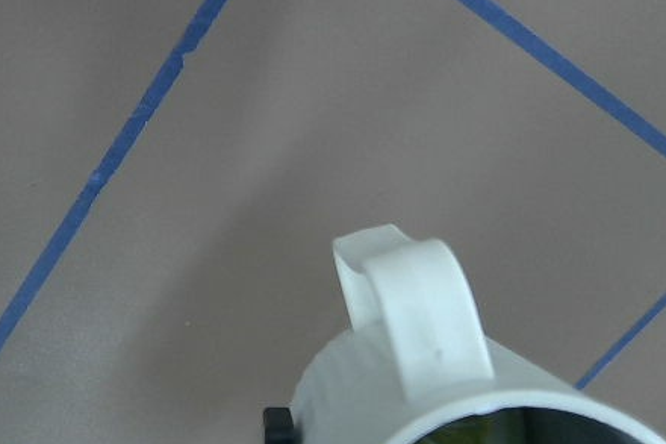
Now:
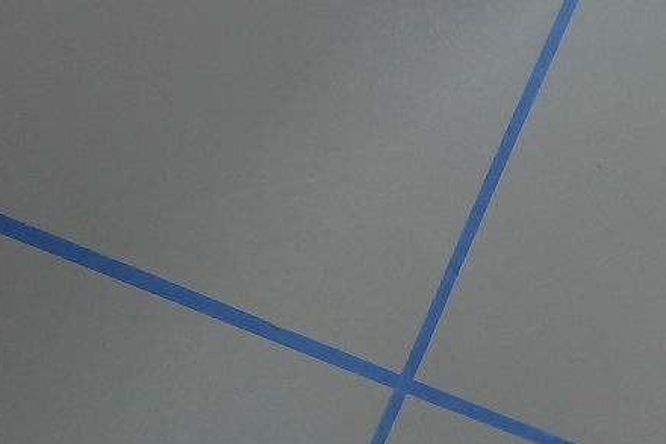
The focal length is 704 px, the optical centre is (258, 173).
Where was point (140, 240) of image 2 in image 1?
out of view
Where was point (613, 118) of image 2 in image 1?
out of view
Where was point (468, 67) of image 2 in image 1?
out of view
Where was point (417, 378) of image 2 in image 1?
out of view
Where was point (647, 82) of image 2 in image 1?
out of view
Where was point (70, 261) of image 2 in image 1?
out of view
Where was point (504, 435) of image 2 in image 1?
out of view
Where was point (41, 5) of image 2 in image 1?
out of view
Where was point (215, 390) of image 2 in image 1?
out of view
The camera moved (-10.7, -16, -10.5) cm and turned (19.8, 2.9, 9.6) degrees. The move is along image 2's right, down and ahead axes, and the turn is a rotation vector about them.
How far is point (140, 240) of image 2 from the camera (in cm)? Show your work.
Same point in image 1: out of view, so can't triangulate
Depth: about 39.6 cm
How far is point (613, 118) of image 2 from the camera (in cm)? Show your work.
Same point in image 1: out of view, so can't triangulate
Depth: about 47.9 cm
